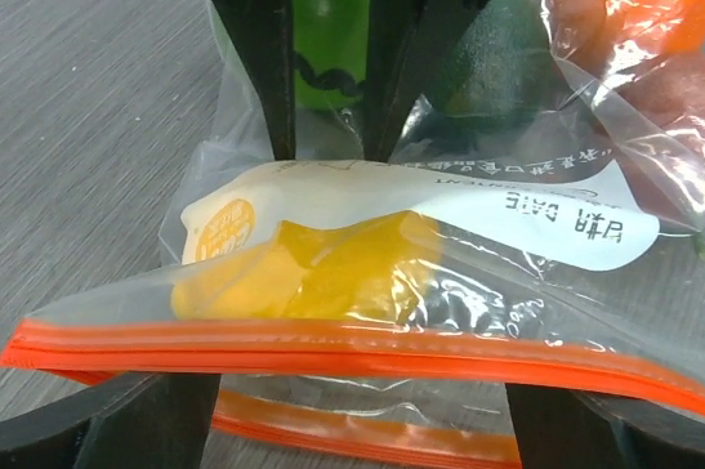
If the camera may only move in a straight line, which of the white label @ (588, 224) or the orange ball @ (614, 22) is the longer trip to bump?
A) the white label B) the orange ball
B
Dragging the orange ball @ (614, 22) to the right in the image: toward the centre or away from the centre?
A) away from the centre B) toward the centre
A
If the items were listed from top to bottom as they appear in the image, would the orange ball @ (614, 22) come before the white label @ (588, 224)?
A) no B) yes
B
